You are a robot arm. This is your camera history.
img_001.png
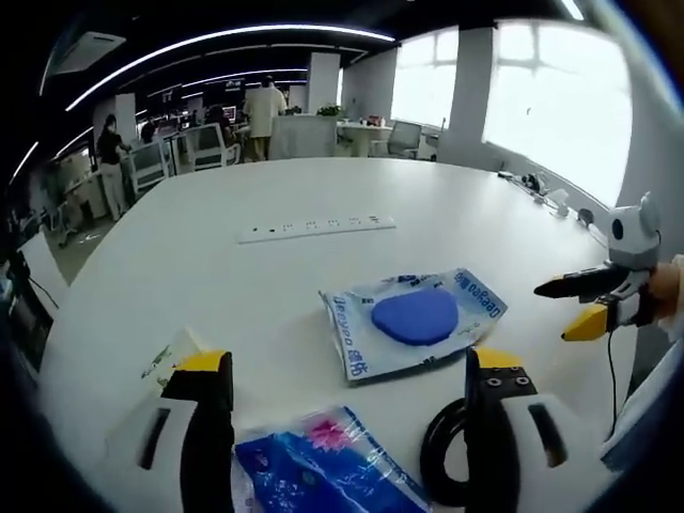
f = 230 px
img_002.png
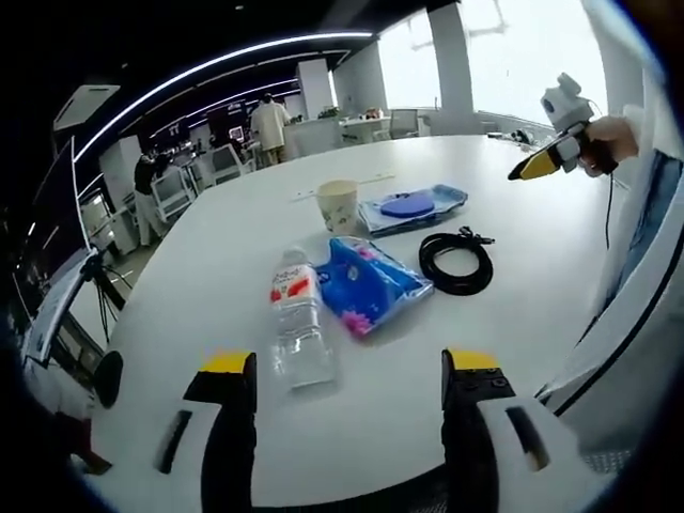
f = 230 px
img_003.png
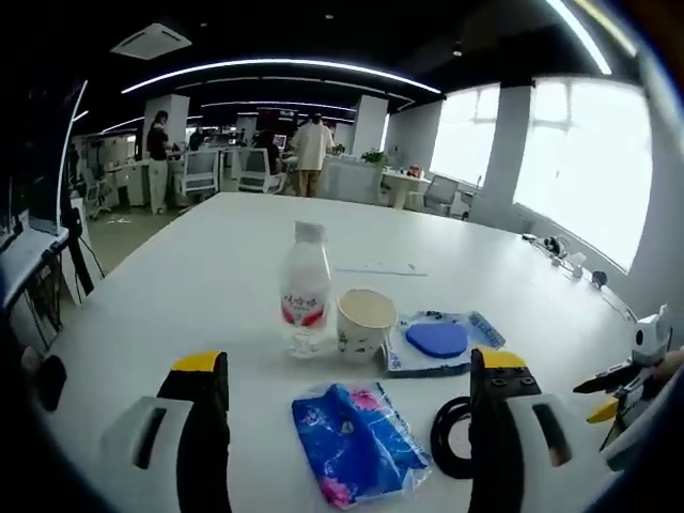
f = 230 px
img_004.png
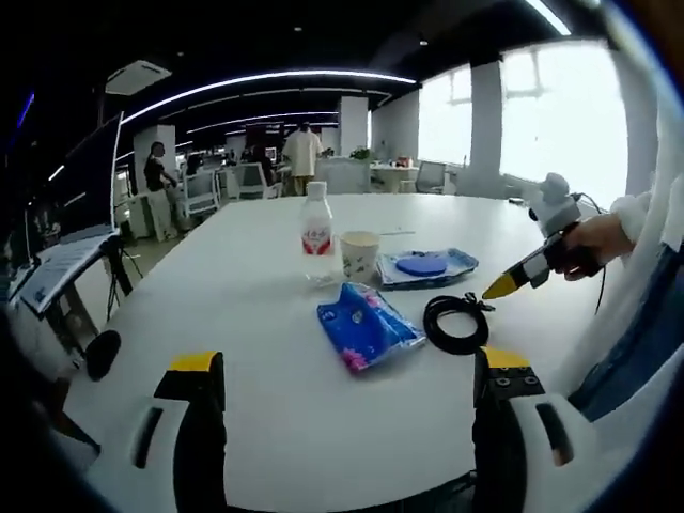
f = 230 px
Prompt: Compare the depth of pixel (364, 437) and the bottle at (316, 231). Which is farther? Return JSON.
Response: {"answer": "bottle at (316, 231)"}

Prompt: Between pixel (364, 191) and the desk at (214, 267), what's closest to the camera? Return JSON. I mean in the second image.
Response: {"answer": "desk at (214, 267)"}

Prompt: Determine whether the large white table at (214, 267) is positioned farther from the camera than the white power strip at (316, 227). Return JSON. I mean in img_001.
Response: {"answer": false}

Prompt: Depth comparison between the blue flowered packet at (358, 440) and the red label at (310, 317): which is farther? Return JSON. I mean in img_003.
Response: {"answer": "red label"}

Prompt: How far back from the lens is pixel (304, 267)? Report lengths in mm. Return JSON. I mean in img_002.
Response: {"answer_mm": 234}

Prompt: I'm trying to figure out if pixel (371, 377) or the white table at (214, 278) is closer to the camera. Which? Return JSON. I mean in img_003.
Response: {"answer": "pixel (371, 377)"}

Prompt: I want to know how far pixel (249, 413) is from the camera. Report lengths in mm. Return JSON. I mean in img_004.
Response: {"answer_mm": 174}

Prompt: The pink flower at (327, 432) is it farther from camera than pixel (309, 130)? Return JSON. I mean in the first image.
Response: {"answer": false}

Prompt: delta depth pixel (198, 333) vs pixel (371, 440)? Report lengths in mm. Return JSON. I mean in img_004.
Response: {"answer_mm": 113}

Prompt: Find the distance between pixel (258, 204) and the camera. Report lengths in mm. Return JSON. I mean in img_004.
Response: {"answer_mm": 1001}

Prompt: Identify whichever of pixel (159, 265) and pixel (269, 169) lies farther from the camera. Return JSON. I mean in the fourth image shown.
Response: {"answer": "pixel (269, 169)"}

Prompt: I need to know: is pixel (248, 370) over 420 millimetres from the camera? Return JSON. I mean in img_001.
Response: {"answer": false}

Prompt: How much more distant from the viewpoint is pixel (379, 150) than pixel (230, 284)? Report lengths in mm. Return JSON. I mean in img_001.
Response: {"answer_mm": 2639}

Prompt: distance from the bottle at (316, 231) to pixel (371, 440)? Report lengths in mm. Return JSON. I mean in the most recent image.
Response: {"answer_mm": 292}

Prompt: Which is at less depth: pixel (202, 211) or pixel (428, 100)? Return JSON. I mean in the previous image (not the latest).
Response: {"answer": "pixel (202, 211)"}

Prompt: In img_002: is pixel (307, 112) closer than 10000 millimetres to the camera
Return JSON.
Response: {"answer": true}

